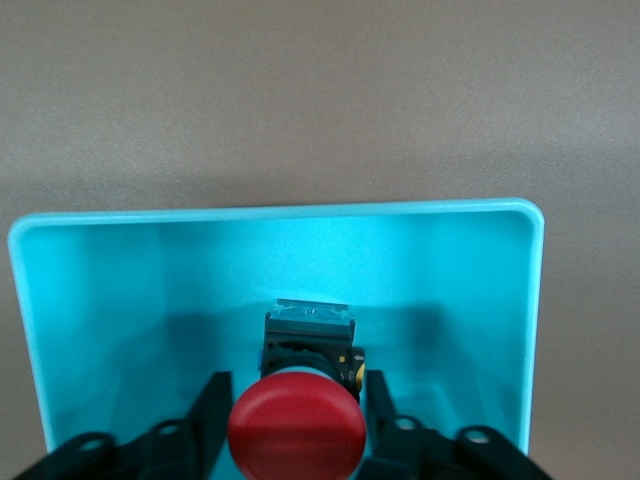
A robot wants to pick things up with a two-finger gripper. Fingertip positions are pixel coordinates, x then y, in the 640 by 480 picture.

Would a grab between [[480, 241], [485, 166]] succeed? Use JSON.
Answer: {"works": false, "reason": "finger_hits_object"}

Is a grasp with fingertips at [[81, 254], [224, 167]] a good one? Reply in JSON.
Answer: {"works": false, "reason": "finger_hits_object"}

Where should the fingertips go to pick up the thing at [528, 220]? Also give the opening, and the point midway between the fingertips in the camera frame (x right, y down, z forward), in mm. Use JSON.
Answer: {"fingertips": [[290, 172], [292, 239]], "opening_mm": 25, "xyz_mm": [-12, -14, 144]}

